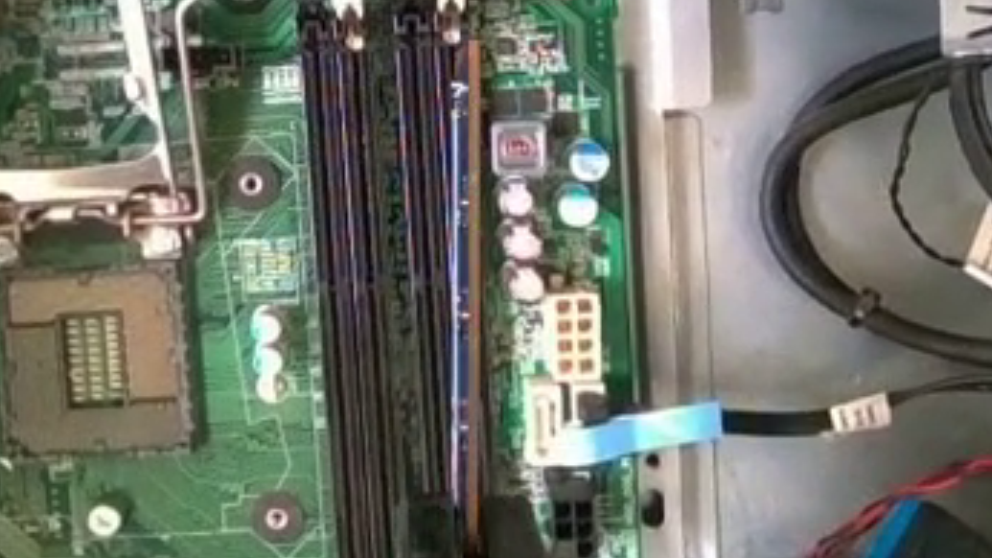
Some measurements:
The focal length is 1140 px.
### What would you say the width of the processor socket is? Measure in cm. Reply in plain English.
A grasp on the processor socket requires a jaw opening of about 4.0cm.

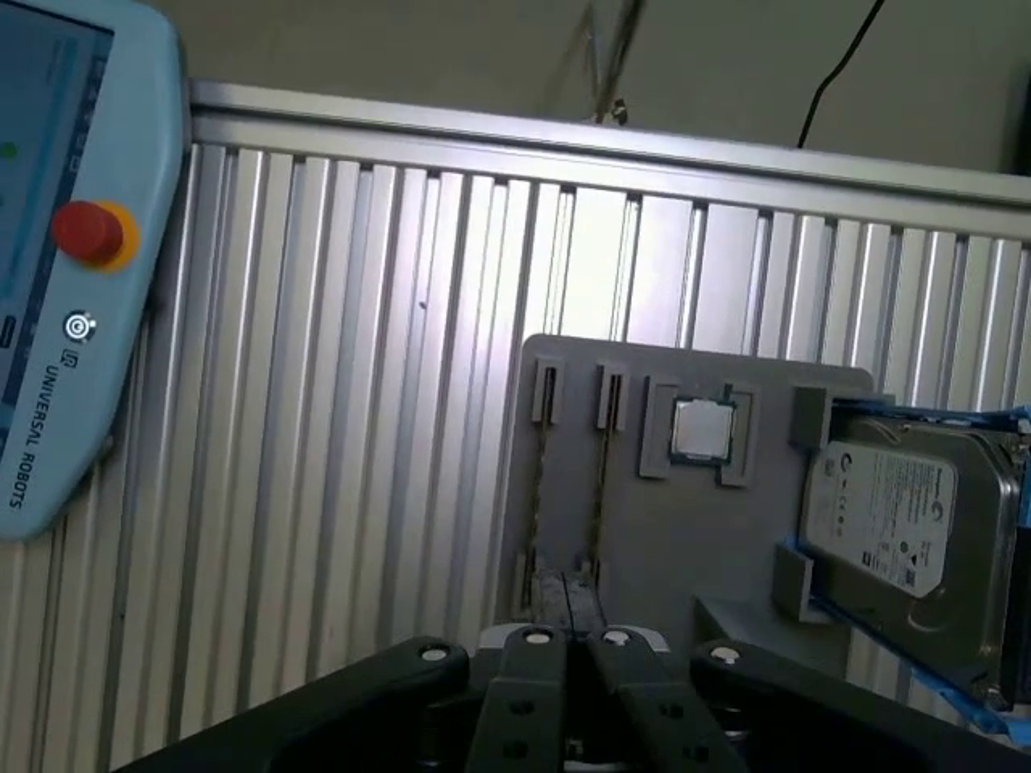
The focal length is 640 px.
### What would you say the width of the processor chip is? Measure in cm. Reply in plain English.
A grasp on the processor chip requires a jaw opening of about 3.4cm.

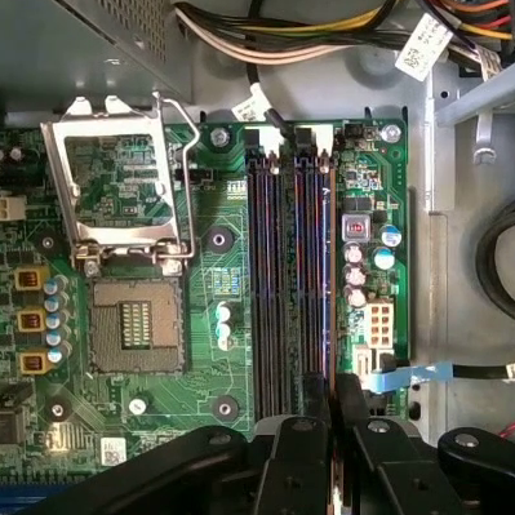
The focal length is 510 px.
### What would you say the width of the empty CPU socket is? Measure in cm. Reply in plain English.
A grasp on the empty CPU socket requires a jaw opening of about 4.0cm.

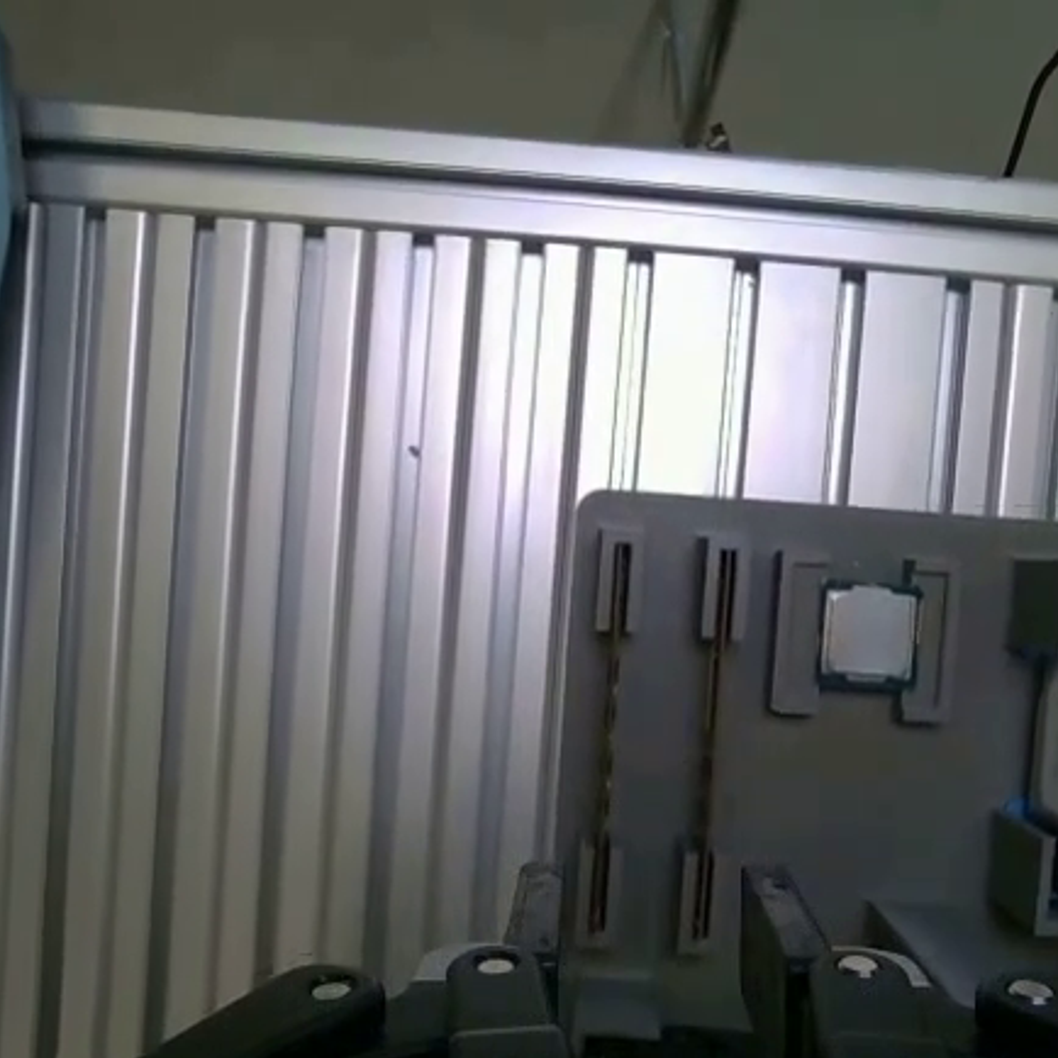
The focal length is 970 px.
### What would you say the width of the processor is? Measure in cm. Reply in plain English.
A grasp on the processor requires a jaw opening of about 3.3cm.

